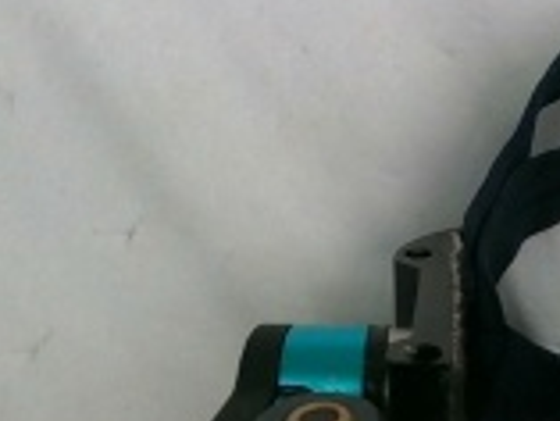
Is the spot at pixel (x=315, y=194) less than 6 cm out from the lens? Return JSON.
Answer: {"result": false}
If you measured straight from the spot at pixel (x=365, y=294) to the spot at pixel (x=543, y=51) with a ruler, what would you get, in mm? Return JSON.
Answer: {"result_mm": 45}
